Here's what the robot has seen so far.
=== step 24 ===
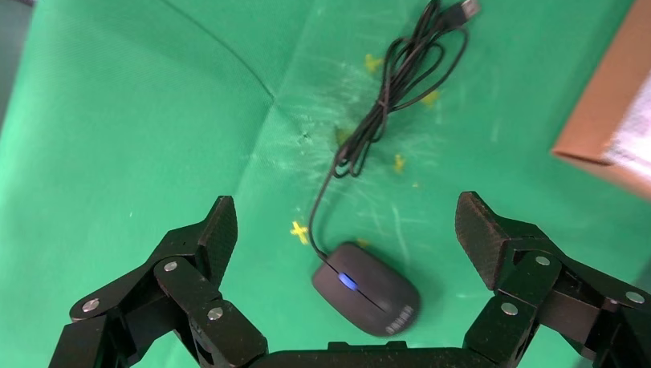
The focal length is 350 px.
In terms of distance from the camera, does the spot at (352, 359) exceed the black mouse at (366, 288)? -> No
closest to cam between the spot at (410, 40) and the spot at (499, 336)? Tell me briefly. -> I'd say the spot at (499, 336).
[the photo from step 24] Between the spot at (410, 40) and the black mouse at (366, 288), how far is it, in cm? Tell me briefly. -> Close to 20.6 cm.
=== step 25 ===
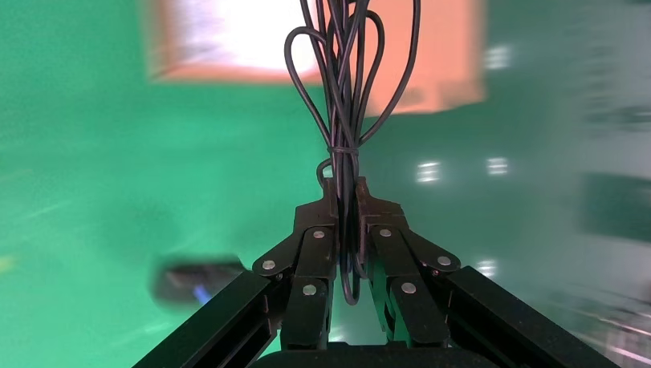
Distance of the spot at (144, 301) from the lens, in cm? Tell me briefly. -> It's roughly 25.7 cm from the lens.
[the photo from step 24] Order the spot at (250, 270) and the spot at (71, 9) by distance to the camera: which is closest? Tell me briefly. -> The spot at (71, 9) is in front.
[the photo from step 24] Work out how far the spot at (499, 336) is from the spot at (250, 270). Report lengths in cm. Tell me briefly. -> Straight line: 24.3 cm.
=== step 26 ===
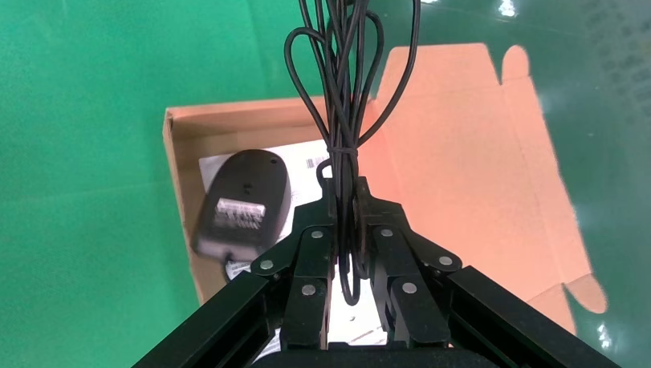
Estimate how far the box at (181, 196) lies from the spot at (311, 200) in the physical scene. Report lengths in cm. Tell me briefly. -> It comes to 11.1 cm.
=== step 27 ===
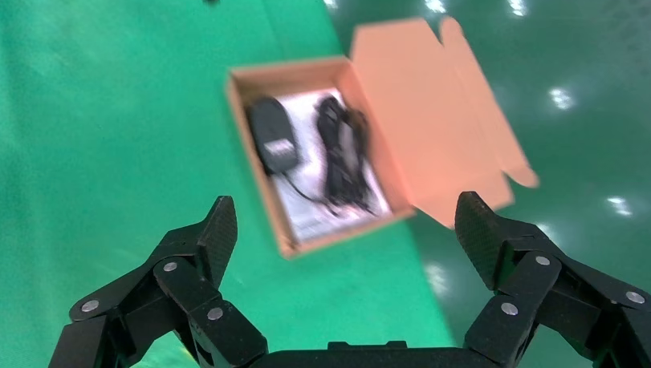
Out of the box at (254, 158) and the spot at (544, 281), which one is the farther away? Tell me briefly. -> The box at (254, 158), it's more distant.
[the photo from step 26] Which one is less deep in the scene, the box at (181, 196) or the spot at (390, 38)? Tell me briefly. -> The box at (181, 196) is closer to the camera.
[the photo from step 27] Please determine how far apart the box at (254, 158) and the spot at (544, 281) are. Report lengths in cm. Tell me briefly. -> About 39.6 cm apart.
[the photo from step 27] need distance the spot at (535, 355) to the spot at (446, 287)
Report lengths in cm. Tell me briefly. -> I'd say 17.8 cm.
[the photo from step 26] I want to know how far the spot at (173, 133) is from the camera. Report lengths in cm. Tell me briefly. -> I'd estimate 26.0 cm.
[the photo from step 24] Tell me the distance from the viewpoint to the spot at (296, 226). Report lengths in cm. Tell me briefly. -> It's about 28.8 cm away.
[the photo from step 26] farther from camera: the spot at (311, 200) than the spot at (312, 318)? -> Yes
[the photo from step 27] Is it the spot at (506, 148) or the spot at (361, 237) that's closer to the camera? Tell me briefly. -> It's the spot at (361, 237).
